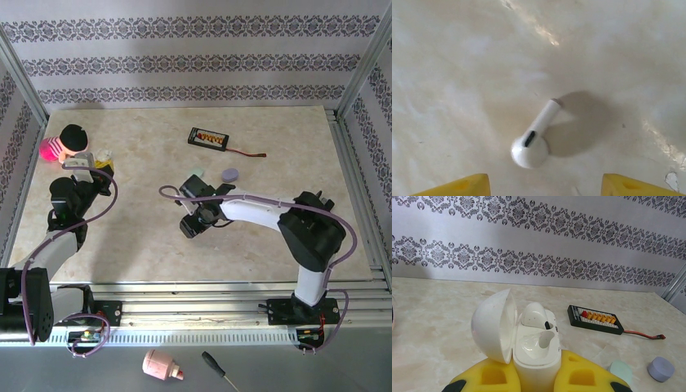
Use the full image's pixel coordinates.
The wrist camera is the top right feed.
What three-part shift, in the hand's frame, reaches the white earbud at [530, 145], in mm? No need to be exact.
7mm to the left, 0mm up and 25mm forward

